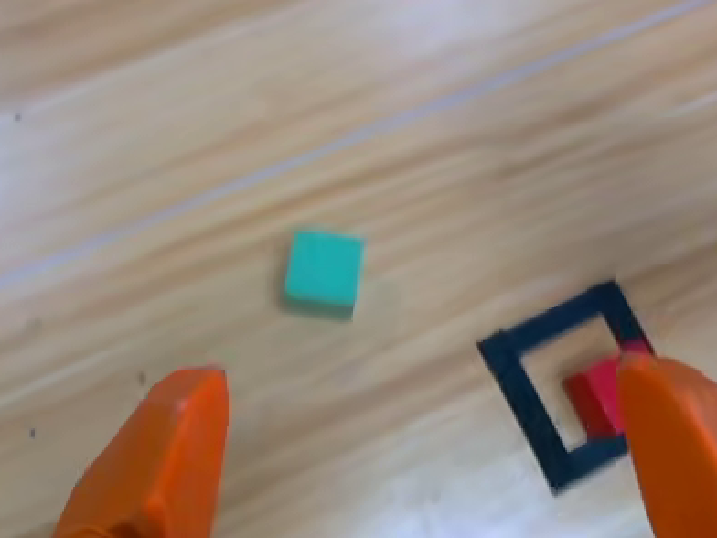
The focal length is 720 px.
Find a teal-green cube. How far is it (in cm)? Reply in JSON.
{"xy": [322, 275], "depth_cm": 40.2}
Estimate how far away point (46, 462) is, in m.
0.404
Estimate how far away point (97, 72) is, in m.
0.459
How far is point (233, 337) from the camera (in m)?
0.430
